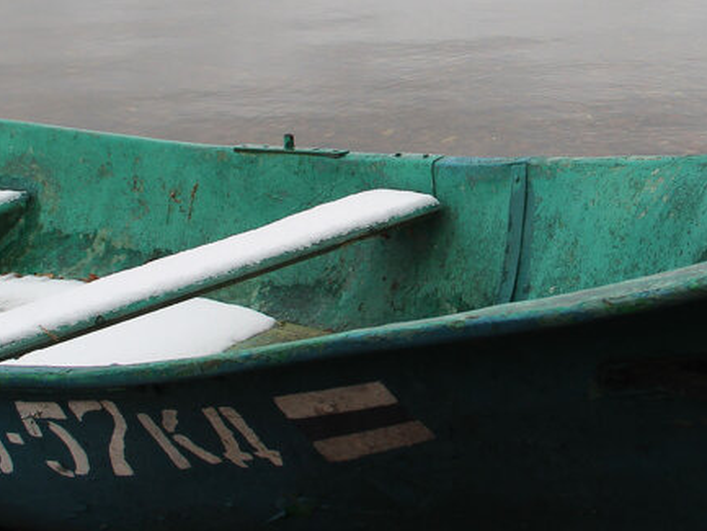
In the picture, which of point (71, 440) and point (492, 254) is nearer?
point (71, 440)

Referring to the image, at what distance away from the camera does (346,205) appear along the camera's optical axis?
14.3 ft

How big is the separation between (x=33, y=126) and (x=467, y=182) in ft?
7.76

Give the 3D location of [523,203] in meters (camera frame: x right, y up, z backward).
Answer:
(0.53, 0.19, -4.23)

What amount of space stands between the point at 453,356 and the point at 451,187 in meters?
1.75

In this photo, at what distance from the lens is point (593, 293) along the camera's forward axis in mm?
2520

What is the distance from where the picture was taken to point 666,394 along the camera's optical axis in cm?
266

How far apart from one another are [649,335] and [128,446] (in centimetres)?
128

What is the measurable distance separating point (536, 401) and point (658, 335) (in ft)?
0.98

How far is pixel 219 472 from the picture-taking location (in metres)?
3.12

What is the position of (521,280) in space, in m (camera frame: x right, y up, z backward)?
(0.52, -0.04, -4.19)

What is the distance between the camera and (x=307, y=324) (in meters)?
4.88

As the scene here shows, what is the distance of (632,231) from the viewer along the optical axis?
12.6ft

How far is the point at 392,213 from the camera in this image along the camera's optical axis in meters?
4.25

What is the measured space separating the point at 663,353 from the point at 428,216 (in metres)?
1.88

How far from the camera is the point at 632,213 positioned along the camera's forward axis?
385 cm

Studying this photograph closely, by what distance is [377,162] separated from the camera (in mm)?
4639

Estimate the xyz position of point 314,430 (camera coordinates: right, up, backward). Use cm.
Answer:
(-8, -35, -294)

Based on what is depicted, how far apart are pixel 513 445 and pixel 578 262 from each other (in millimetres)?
1265
